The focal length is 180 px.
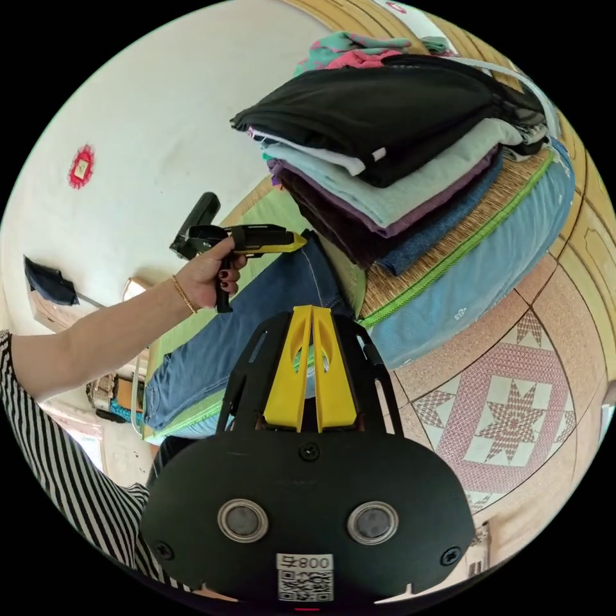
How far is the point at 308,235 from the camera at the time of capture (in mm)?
345

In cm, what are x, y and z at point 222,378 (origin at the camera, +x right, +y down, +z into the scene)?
(-19.2, 14.1, 34.8)

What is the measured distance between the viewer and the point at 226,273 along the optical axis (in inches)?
9.39

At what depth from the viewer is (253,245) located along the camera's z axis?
9.58 inches

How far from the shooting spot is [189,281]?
213 millimetres

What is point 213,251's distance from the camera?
0.219m

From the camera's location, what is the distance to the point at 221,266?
0.774 ft

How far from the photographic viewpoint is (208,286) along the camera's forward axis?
23.0 centimetres

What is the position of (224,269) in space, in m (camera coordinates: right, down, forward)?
(-0.124, -0.063, 0.239)

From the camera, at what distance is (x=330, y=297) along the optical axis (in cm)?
26.4

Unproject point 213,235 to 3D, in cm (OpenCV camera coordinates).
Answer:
(-14.2, -11.1, 22.6)

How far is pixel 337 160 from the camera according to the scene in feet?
0.455
